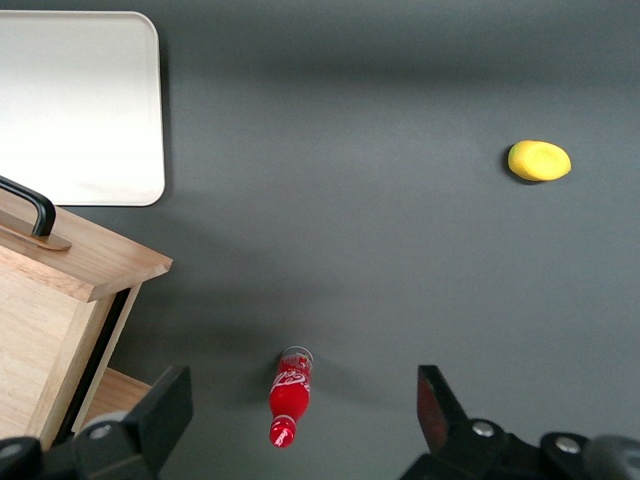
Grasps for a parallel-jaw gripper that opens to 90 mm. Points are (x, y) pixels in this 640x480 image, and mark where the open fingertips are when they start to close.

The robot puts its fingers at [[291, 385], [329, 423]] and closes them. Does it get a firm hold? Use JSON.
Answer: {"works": false, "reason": "misses"}

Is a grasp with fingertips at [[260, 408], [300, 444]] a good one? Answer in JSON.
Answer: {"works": true}

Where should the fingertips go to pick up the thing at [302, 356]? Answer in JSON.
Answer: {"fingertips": [[253, 423], [314, 414]]}

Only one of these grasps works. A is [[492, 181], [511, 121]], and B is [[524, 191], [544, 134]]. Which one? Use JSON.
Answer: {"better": "B", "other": "misses"}

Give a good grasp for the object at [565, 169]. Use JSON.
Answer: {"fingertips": [[524, 186], [542, 139]]}

